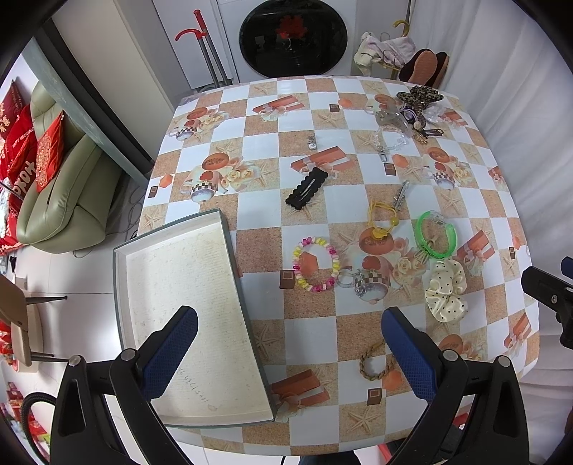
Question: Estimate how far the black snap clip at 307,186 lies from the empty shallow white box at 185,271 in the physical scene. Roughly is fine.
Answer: ~0.23 meters.

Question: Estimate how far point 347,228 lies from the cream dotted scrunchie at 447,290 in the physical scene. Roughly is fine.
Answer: ~0.17 meters.

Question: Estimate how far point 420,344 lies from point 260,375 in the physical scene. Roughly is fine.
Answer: ~0.21 meters.

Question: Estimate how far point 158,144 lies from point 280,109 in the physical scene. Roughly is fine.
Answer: ~0.83 meters.

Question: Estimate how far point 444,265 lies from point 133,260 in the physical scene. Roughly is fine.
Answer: ~0.50 meters.

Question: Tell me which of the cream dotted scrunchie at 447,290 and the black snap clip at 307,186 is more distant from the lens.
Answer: The black snap clip.

